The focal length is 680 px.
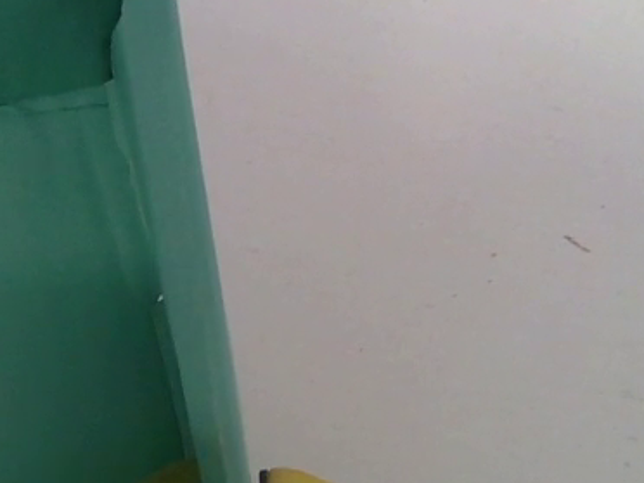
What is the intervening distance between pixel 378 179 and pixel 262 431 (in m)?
0.067

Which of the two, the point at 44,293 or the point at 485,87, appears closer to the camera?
the point at 44,293

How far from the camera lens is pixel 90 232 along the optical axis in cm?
14.0

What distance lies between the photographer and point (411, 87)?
0.581 ft

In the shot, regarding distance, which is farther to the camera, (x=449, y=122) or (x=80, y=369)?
(x=449, y=122)

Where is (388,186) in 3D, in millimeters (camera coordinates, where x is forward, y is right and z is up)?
(169, 16, 14)

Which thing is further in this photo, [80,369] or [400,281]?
[400,281]

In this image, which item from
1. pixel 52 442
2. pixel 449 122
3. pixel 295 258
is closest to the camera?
pixel 52 442

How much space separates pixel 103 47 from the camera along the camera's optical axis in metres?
0.144

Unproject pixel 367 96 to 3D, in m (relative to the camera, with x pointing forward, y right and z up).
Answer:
(0.173, 0.011, 0.037)

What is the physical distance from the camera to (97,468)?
13.1cm

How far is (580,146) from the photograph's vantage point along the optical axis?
7.45 inches

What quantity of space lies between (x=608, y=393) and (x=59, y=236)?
137 millimetres

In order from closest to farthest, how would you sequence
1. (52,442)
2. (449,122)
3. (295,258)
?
(52,442), (295,258), (449,122)

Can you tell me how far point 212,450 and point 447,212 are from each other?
0.367 ft

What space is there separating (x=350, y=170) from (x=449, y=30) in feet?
0.166

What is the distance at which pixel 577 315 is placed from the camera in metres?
0.177

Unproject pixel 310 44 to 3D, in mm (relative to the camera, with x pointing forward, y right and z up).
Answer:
(171, -3, 49)

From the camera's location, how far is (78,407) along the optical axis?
13.3 centimetres

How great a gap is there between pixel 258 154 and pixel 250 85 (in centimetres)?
1.8

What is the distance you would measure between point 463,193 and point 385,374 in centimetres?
5.1

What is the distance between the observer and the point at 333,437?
0.495ft

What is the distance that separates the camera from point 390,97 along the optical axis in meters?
0.175
